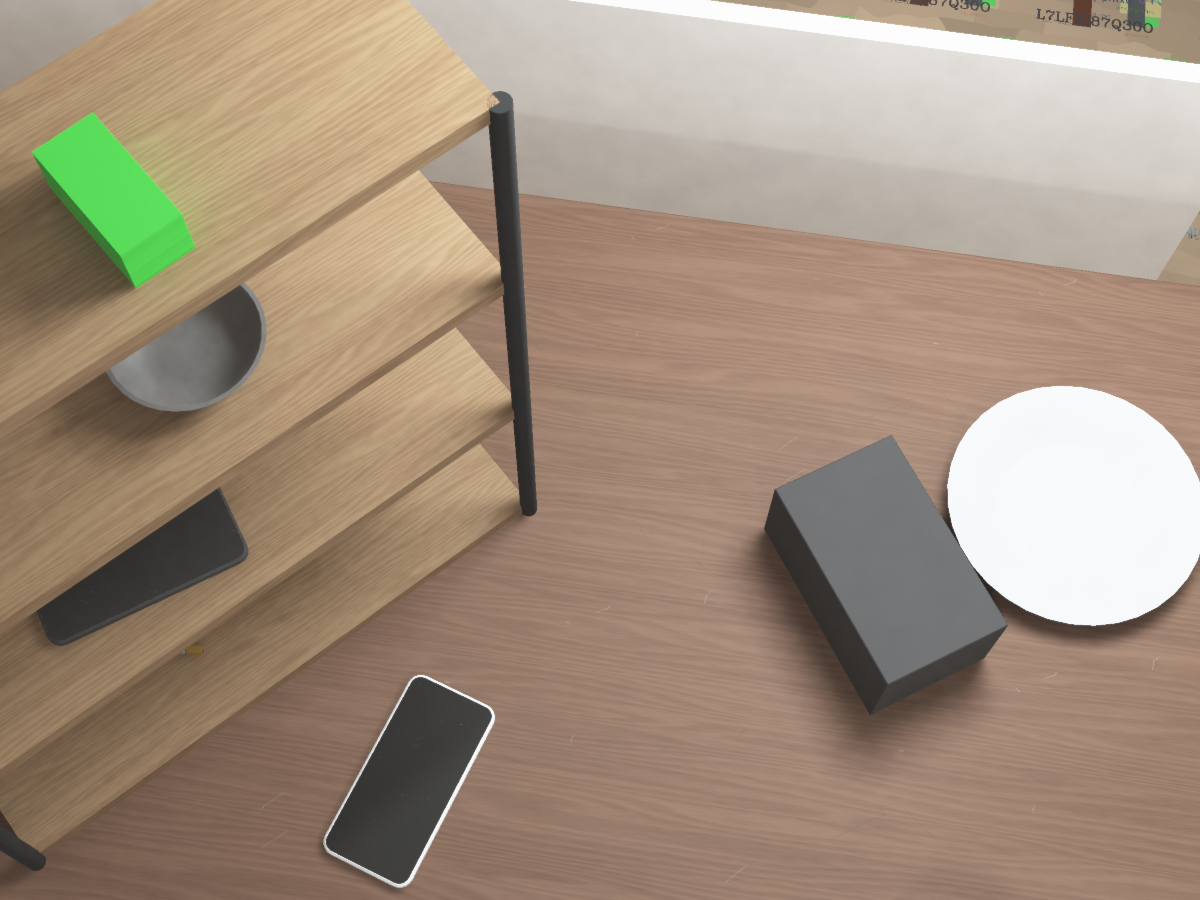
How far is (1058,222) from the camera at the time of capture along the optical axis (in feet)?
5.93

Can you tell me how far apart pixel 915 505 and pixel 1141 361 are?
1.000 ft

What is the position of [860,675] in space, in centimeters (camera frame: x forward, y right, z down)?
(141.3, 21.0, 18.2)

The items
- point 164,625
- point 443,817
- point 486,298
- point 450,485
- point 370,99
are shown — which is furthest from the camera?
point 450,485

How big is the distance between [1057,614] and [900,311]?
314 millimetres

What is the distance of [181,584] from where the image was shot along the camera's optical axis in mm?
1246

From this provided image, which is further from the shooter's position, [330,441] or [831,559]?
[831,559]

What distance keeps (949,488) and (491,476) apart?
0.39 m

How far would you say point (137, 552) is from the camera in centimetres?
125.5

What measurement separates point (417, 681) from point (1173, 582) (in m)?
0.63

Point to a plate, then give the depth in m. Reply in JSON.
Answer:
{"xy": [1075, 505], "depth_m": 1.509}

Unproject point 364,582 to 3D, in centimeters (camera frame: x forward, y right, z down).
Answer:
(146.3, -19.7, 11.1)

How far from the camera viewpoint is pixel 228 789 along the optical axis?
140.7 cm

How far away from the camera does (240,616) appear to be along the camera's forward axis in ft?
4.76

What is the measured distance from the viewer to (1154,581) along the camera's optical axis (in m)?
1.47

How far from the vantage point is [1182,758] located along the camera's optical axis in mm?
1426

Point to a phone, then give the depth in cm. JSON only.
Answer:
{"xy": [409, 781], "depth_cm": 140.3}

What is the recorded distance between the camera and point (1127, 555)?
58.71 inches

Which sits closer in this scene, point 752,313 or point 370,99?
point 370,99
